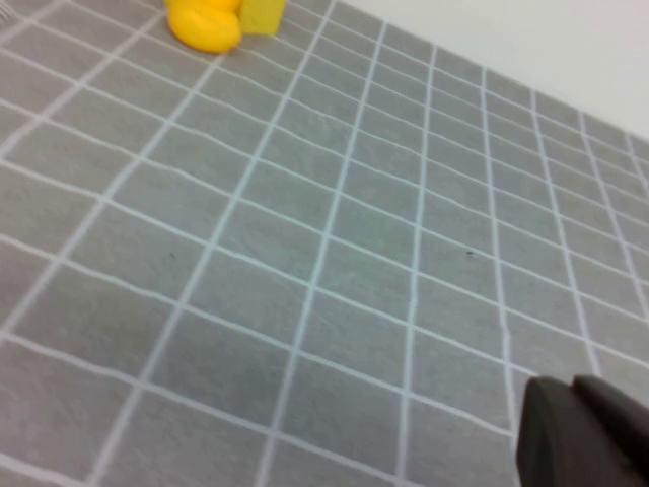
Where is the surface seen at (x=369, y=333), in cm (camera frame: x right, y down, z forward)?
(2.1, 3.3, 26.8)

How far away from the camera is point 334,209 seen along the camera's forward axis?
32.4 cm

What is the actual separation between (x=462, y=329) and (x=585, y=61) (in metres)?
0.366

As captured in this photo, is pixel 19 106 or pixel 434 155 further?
pixel 434 155

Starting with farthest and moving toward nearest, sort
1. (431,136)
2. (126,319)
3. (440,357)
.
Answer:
(431,136), (440,357), (126,319)

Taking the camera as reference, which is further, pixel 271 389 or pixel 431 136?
pixel 431 136

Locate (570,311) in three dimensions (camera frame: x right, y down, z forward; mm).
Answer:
(135, 30, 337)

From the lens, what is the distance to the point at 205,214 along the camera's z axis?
0.932 feet

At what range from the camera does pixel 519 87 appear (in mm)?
557

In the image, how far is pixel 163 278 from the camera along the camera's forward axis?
24.8 centimetres

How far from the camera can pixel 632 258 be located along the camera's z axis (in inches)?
16.05

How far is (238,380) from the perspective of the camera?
227 millimetres

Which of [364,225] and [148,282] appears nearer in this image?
[148,282]

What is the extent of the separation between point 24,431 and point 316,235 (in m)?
0.158

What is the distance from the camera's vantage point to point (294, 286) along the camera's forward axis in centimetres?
27.2

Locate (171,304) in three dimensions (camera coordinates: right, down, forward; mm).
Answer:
(-59, 19, 240)

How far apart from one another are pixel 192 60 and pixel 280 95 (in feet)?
0.188

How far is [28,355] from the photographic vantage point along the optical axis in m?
0.205

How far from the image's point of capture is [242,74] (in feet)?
1.279

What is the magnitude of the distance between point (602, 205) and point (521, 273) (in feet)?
0.475

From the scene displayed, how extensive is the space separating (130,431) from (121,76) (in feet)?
0.704

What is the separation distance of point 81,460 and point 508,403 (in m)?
0.174

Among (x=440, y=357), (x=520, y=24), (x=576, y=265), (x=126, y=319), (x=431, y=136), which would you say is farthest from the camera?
(x=520, y=24)
